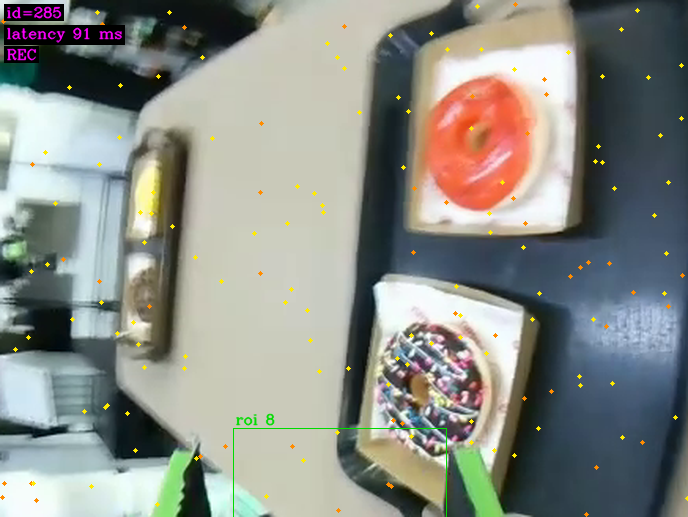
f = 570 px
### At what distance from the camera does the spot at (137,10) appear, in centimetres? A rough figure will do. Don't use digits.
two hundred eighteen centimetres

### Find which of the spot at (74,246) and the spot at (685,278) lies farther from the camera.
the spot at (74,246)

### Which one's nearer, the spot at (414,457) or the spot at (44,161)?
the spot at (414,457)

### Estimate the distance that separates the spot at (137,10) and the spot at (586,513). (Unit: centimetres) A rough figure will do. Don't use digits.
two hundred forty-five centimetres

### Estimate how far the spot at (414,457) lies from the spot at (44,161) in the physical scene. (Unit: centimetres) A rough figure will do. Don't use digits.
four hundred thirty-two centimetres

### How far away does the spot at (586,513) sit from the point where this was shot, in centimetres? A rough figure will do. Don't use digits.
thirty-one centimetres

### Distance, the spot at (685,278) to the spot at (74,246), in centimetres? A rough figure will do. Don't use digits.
four hundred forty-seven centimetres

